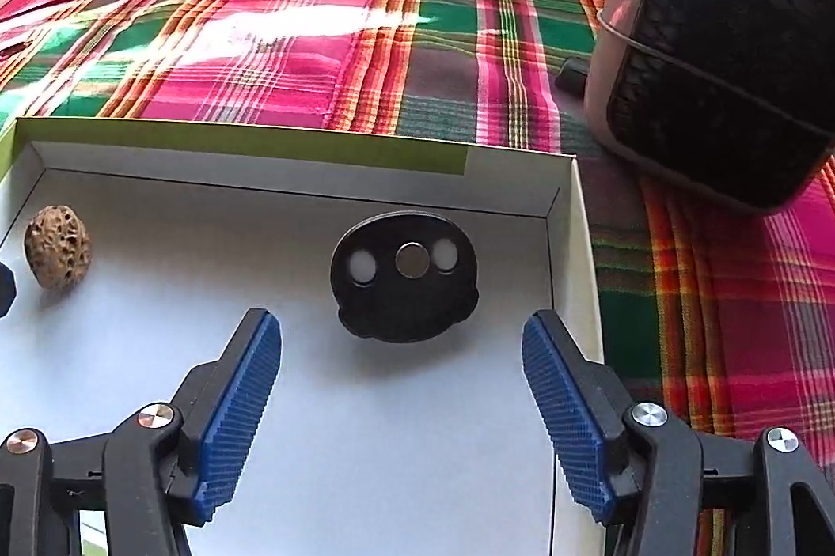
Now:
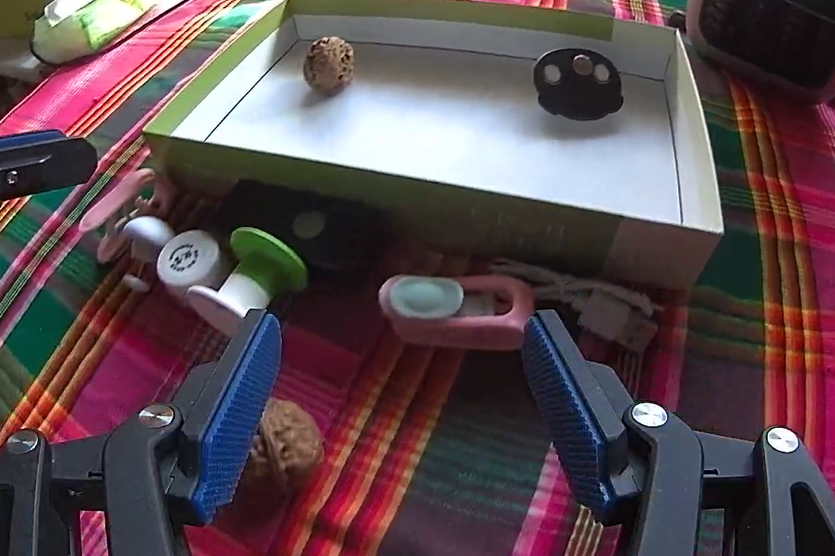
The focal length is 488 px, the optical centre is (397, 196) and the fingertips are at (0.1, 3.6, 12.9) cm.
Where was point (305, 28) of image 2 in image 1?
[48, 155]
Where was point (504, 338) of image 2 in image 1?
out of view
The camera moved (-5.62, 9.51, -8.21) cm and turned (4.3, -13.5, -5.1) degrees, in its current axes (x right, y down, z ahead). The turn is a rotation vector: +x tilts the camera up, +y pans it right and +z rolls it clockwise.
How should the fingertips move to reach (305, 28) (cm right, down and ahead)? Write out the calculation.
In image 1: (48, 155)
Lens distortion: noticeable, but triangulation still works here
With the camera's turn undone = (48, 155) rotated by (-4.3, 13.5, 5.1) degrees = (203, 172)
Shift in y = 172 − 28 = 144 px
Pixels from centre = 172 − 196 = -24 px
Depth = (focal length × move down − pixels from centre × move ahead) ÷ shift = (488 × 9.51 − (-24) × (-8.21)) ÷ 144 = (4640.88 − 197.04) ÷ 144 = 4443.84 ÷ 144 = 30.9 cm
Right of the camera ≈ -6.1 cm
Down from the camera ≈ -11.2 cm
From the fingertips = (right, down, depth) − fingertips = (-6.1, -11.2, 30.9) − (0.1, 3.6, 12.9) = (-6.2, -14.8, 18.0) cm
Between the fingers? no
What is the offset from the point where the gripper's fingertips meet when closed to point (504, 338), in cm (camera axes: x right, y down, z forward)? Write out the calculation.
In image 1: out of view, so can't triangulate
Depth ≈ 14.5 cm
Right of the camera ≈ 3.4 cm
Down from the camera ≈ 4.4 cm
From the fingertips = (right, down, depth) − fingertips = (3.4, 4.4, 14.5) − (0.1, 3.6, 12.9) = (3.3, 0.8, 1.6) cm
Between the fingers? maybe
